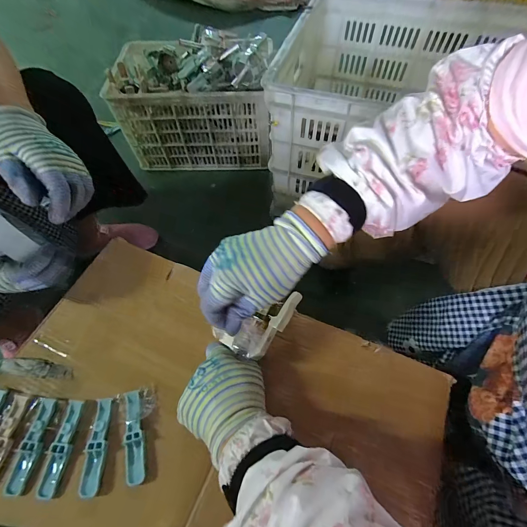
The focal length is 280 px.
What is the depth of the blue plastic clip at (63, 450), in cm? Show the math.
Edge pixels: (76, 400), (43, 500)
True size ~ 12.9 cm
Apparent size = sqrt((76 - 43)**2 + (500 - 400)**2) = 105 px
Distance = focal length * true size / apparent size = 280 * 12.9 / 105 = 34.4 cm
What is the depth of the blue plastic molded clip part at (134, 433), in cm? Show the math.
Edge pixels: (130, 391), (137, 485)
True size ~ 11.7 cm
Apparent size = sqrt((137 - 130)**2 + (485 - 391)**2) = 94 px
Distance = focal length * true size / apparent size = 280 * 11.7 / 94 = 34.9 cm
